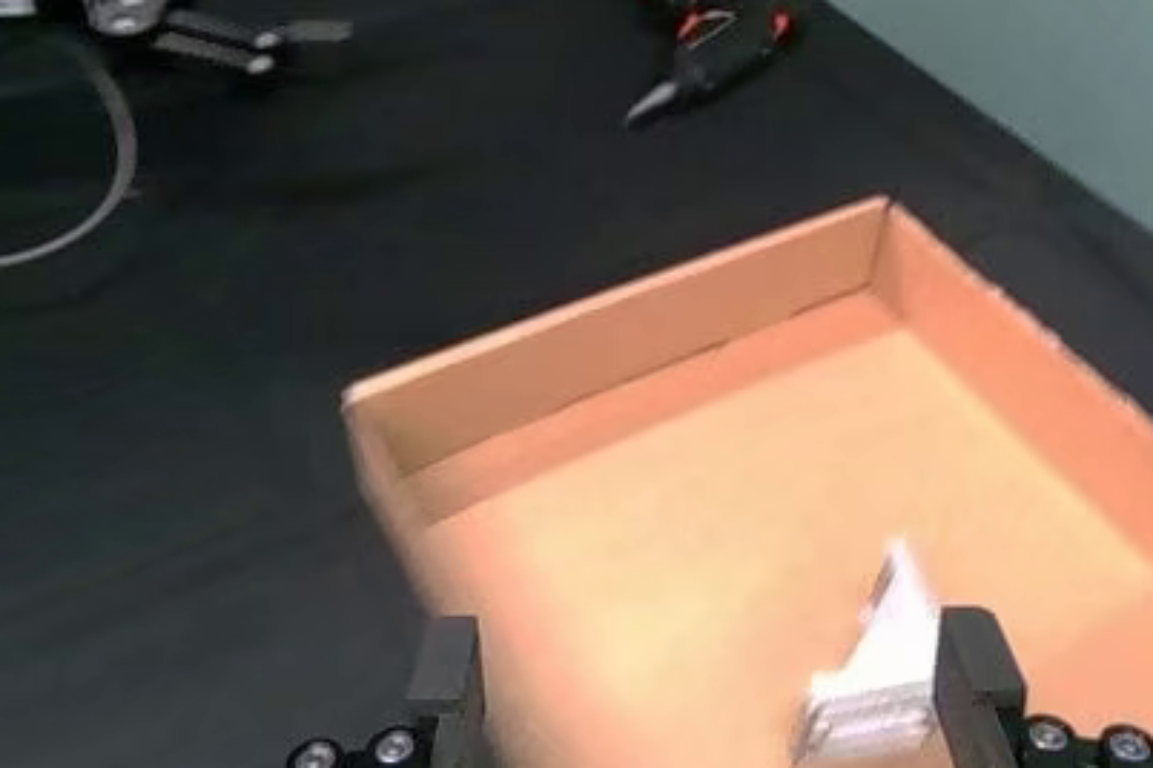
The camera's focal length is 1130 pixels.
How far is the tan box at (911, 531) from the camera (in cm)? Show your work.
Physical span ≈ 20.6 cm
Edges: (495, 733), (1146, 418)
Span in the image = sqrt((1146 - 495)^2 + (733 - 418)^2) = 723 px
Depth = focal length * physical span / span in the image = 1130 * 20.6 / 723 = 32.2 cm
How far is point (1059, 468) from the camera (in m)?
0.363
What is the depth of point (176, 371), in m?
0.375
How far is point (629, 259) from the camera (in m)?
0.434
